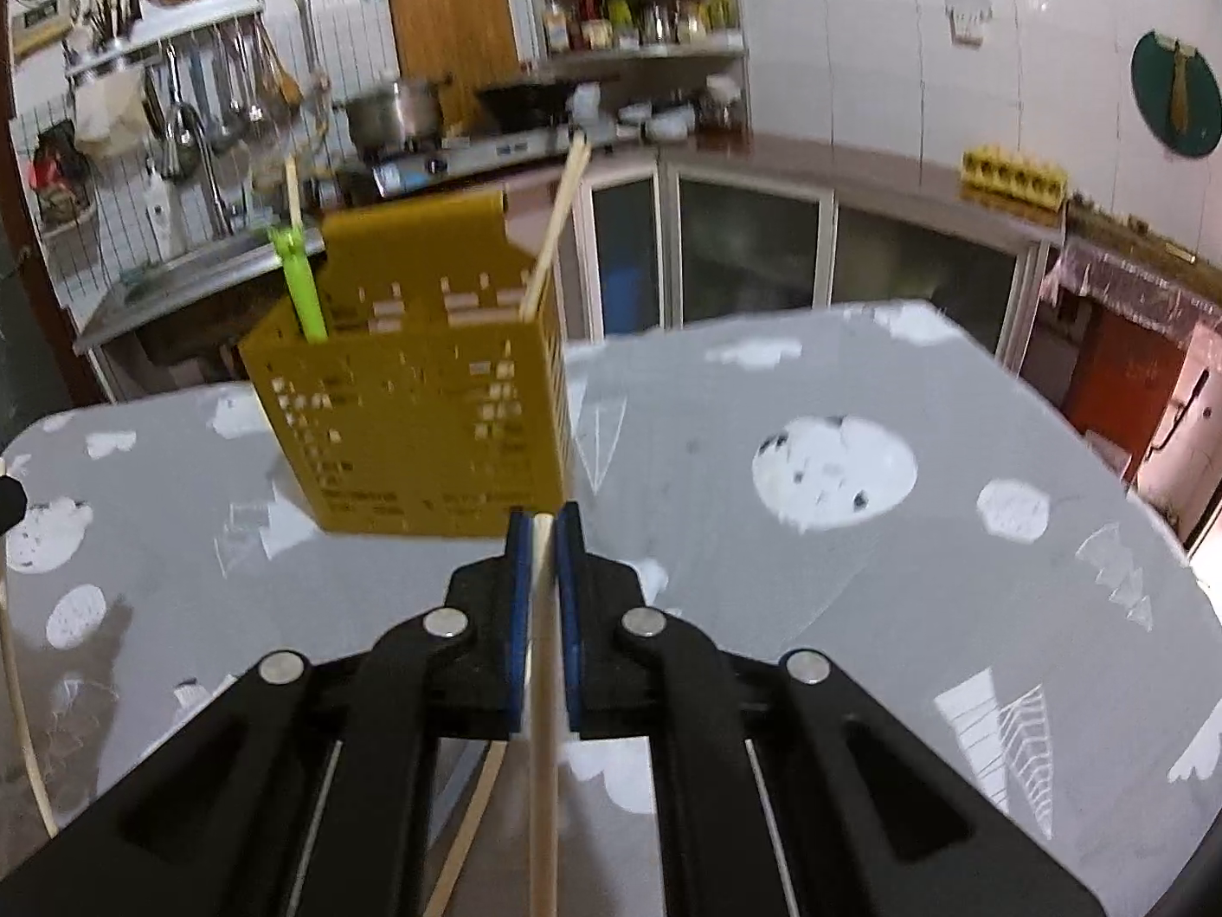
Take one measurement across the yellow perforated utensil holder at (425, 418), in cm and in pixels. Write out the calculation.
Real span ≈ 18.3 cm
Opposite edges: (383, 205), (424, 535)
Span in pixels = √((424 - 383)² + (535 - 205)²) = 333 px
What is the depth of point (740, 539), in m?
0.26
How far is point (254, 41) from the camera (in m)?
1.10
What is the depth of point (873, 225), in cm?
100.4
